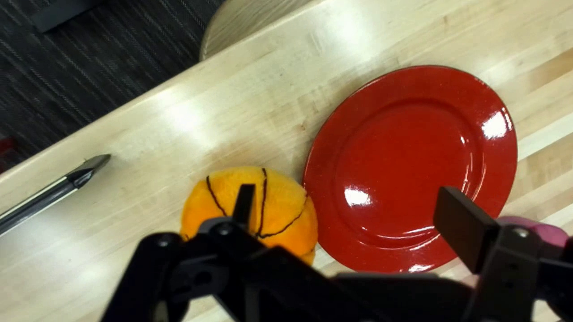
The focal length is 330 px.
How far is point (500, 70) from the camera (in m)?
0.39
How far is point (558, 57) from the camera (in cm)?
39.6
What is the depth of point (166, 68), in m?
1.31
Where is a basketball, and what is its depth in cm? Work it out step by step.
Pixel: (287, 201)
Edge pixels: (188, 195), (317, 222)
Size in the image = √((317 - 188)² + (222 - 195)²) = 132 px
Physical size ≈ 12.5 cm
Distance = focal length × physical size / size in the image = 330 × 12.5 / 132 = 31.2 cm
